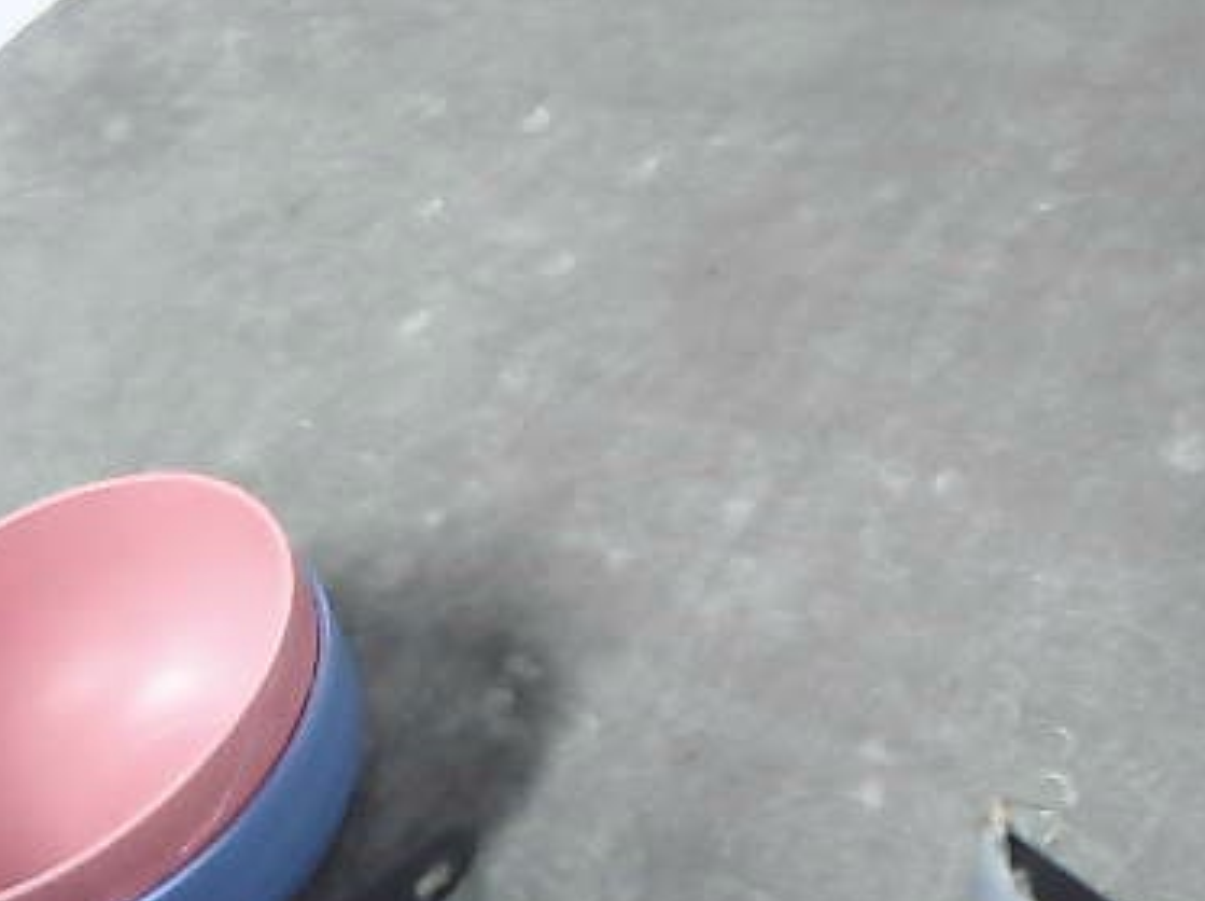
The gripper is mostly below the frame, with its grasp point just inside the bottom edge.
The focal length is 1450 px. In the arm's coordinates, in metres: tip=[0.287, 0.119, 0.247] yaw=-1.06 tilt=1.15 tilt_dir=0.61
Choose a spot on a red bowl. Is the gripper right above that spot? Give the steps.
Red bowl: pixel (43, 692)
Where the gripper would land: below the image
Offset right in the image ≈ -0.256 m
Offset up in the image ≈ 0.216 m
Image right, in the arm's axes = (cos(yaw), sin(yaw)) = (cos(-1.06), sin(-1.06)) = (0.489, -0.872)
Image up, in the arm's axes = (-sin(yaw), cos(yaw)) = (0.872, 0.489)
Move = offset right × image right + offset up × image up = -0.256 × (0.489, -0.872) + 0.216 × (0.872, 0.489) = (0.063, 0.329) m
New position = tip + move = (0.287, 0.119) + (0.063, 0.329) = (0.350, 0.448) m
Distance to move = √(0.063² + 0.329²) = 0.335 m
Lined up (within 0.02 m)? 0.335 ≥ 0.02, so no
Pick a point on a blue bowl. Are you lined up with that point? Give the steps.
Blue bowl: pixel (227, 857)
Where the gripper would land: below the image
Offset right in the image ≈ -0.159 m
Offset up in the image ≈ 0.127 m
Image right, in the arm's axes = (cos(yaw), sin(yaw)) = (cos(-1.06), sin(-1.06)) = (0.489, -0.872)
Image up, in the arm's axes = (-sin(yaw), cos(yaw)) = (0.872, 0.489)
Move = offset right × image right + offset up × image up = -0.159 × (0.489, -0.872) + 0.127 × (0.872, 0.489) = (0.033, 0.201) m
New position = tip + move = (0.287, 0.119) + (0.033, 0.201) = (0.320, 0.320) m
Distance to move = √(0.033² + 0.201²) = 0.204 m
Lined up (within 0.02 m)? 0.204 ≥ 0.02, so no
